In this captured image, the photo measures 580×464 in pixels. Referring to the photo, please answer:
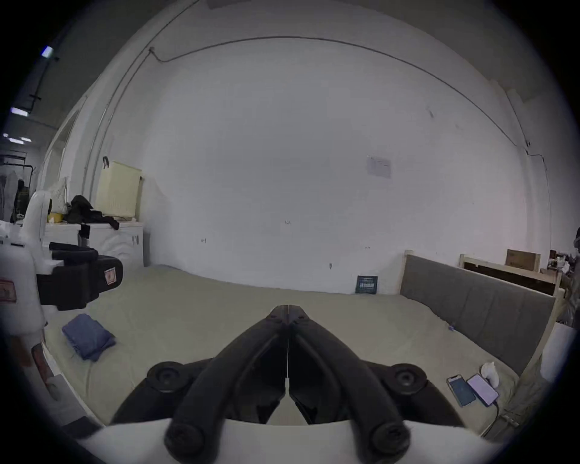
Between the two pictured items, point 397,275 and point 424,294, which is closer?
point 424,294

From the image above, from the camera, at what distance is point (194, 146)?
3.941ft

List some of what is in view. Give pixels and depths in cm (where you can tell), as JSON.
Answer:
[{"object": "blue short-sleeved shirt", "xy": [88, 337]}, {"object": "grey headboard", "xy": [476, 310]}, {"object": "olive bed", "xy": [194, 310], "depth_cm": 66.1}]

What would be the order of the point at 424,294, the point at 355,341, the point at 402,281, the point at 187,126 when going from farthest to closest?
the point at 187,126, the point at 402,281, the point at 424,294, the point at 355,341

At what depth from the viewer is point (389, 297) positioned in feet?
3.371

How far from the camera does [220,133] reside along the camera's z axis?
1.190 m

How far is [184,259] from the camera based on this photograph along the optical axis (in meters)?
1.229

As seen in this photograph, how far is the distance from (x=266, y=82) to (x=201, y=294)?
1.762 m

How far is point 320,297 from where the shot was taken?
102.9cm

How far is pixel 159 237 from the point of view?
4.061ft

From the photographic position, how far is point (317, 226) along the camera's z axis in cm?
118.5

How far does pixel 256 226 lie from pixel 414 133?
162.8 cm

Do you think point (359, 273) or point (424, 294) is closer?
point (424, 294)

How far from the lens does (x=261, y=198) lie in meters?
1.194

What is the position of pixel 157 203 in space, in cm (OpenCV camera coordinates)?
(-118.6, -25.7, 123.0)

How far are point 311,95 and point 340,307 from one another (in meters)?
1.618

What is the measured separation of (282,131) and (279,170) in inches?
12.77

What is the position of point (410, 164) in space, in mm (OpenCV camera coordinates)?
(1008, -573, 1141)
